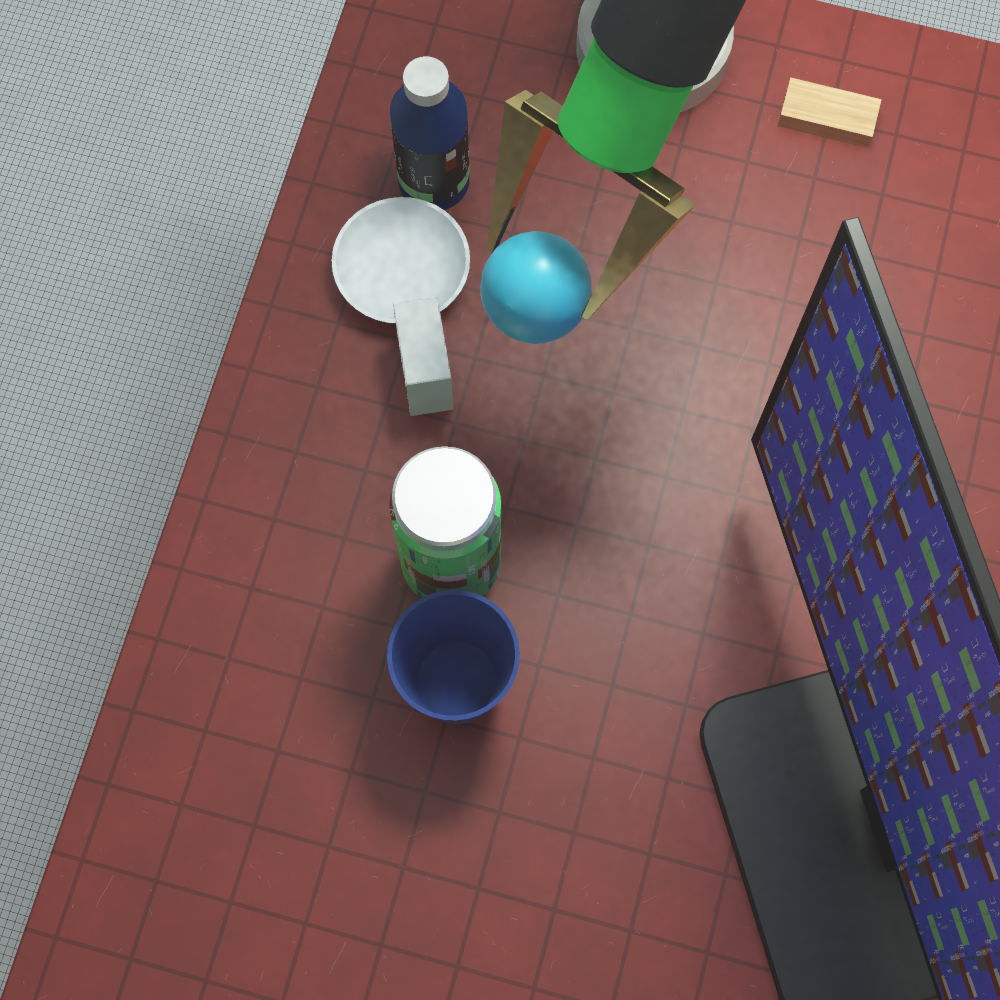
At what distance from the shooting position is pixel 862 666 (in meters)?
1.007

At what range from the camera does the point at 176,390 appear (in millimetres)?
2090

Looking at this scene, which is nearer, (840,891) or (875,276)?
(875,276)

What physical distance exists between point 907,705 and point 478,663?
0.330m

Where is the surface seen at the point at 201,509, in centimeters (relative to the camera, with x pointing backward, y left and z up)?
(-120.3, 20.8, -0.7)

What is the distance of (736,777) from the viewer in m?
1.137

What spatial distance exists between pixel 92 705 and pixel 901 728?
1234 millimetres

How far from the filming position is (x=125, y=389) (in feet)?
6.860

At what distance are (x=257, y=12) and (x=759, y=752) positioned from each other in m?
1.450

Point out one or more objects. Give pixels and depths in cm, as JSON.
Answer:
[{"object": "ball", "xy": [535, 287], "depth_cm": 99.7}, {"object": "bowl", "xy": [399, 256], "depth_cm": 125.5}]

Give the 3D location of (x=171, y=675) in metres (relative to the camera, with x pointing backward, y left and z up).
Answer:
(-1.168, 0.223, -0.119)

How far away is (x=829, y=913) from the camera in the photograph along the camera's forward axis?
111.1 cm

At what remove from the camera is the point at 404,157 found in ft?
3.957

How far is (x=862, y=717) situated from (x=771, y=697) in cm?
12.1

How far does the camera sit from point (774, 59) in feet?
4.292

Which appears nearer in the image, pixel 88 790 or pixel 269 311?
pixel 88 790

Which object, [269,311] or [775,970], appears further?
[269,311]

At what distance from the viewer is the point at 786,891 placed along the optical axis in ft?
3.659
